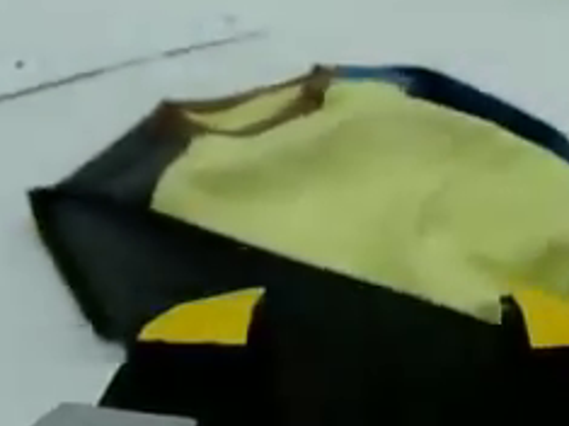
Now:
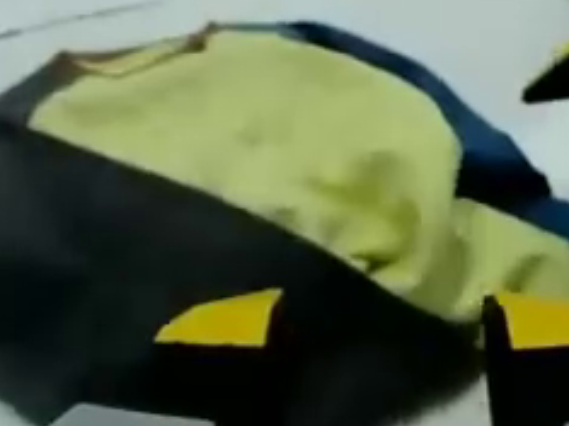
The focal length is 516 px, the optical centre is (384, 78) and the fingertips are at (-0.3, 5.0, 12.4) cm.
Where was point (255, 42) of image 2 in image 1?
[375, 96]
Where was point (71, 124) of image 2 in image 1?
[204, 200]
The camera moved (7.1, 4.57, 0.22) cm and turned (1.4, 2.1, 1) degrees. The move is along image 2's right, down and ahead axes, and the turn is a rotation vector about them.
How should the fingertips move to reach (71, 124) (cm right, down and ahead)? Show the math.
Match in image 1: (204, 200)
Lens distortion: too large to triangulate
Estimated depth ~ 24.9 cm
Right of the camera ~ -17.5 cm
Down from the camera ~ 2.6 cm
Offset = (right, down, depth) - fingertips = (-17.5, 2.6, 24.9) - (-0.3, 5.0, 12.4) = (-17.2, -2.4, 12.5) cm
If I closed now, would that point be between the fingertips? no
